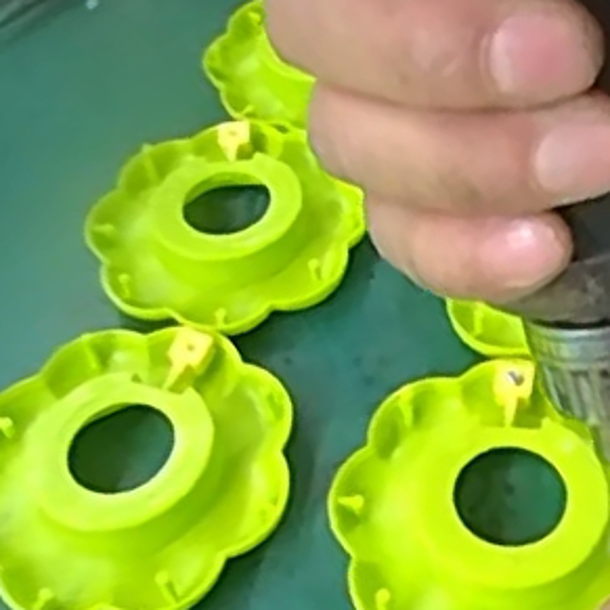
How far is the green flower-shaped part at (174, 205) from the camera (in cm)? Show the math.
Endpoints: (85, 229), (365, 229)
Physical span ~ 8.7 cm
Span in the image = 365 - 85 = 280 px
Focal length ~ 1170 px
Distance from the camera = focal length * physical span / span in the image = 1170 * 8.7 / 280 = 36.4 cm
